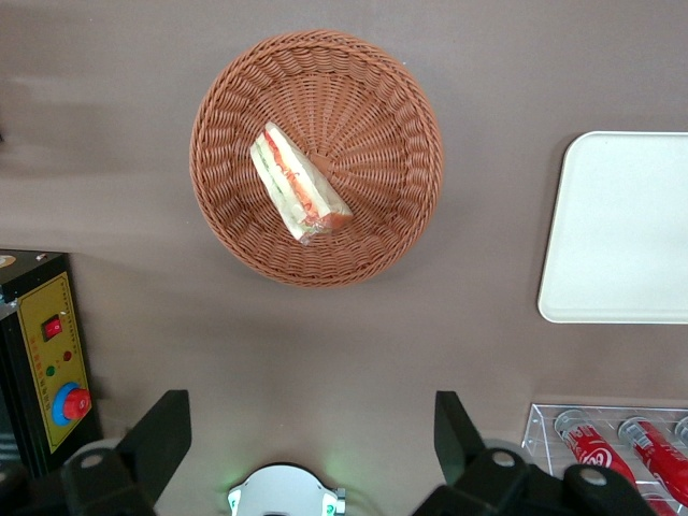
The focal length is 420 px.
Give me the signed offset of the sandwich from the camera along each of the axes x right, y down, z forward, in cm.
-5.2, -8.2, 44.5
